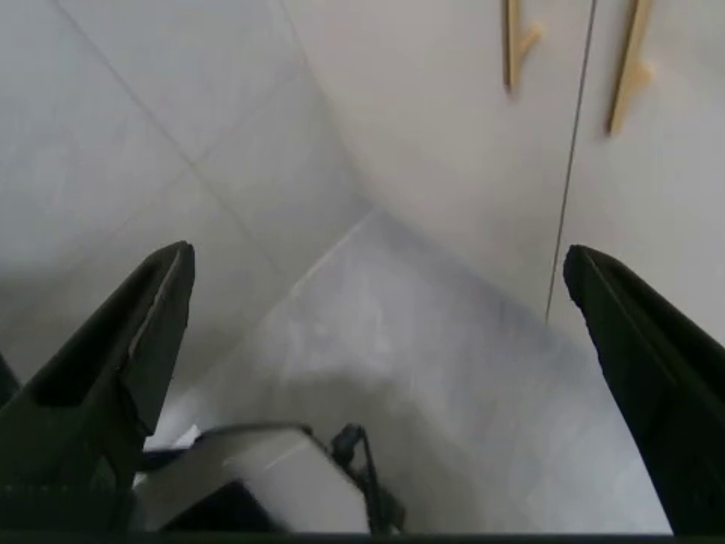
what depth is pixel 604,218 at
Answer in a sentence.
The camera is 46.4 centimetres from pixel 604,218.
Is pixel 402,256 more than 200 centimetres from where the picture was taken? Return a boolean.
false
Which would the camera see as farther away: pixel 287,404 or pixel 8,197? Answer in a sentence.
I'd go with pixel 287,404.
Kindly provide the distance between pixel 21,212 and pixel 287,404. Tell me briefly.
52.7 centimetres or so.
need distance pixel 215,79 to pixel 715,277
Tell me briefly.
Around 58.7 centimetres.
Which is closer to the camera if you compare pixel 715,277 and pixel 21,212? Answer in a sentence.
That would be pixel 715,277.
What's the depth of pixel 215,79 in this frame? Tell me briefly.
63.5 centimetres or so.
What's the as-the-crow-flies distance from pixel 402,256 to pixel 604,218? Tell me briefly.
53.0 centimetres
